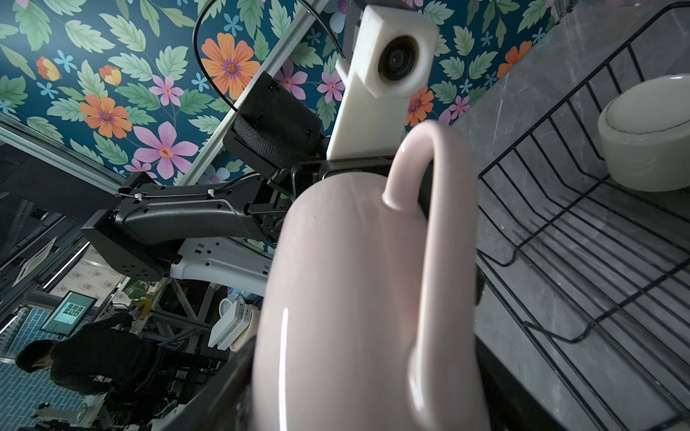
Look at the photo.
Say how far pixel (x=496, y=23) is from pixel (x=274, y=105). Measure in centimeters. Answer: 61
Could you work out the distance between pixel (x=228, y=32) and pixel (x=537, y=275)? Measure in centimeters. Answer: 68
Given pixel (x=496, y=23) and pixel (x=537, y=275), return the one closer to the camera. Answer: pixel (x=537, y=275)
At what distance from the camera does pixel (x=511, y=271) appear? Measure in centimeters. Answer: 35
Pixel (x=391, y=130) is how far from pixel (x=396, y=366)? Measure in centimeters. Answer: 12
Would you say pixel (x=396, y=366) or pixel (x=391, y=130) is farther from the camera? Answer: pixel (x=391, y=130)
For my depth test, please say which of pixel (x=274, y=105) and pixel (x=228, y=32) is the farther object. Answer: pixel (x=228, y=32)
